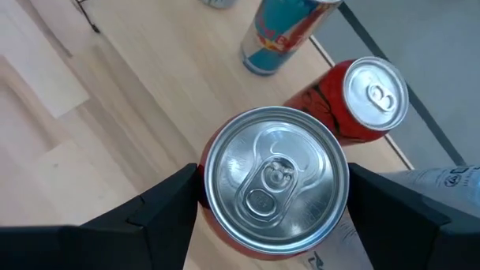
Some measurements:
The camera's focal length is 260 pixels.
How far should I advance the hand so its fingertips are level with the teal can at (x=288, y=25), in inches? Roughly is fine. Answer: 5 inches
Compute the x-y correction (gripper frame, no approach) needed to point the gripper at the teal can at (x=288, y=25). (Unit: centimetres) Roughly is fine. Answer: 2 centimetres right and 6 centimetres up
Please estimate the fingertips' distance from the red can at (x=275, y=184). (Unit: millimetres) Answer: 13 millimetres
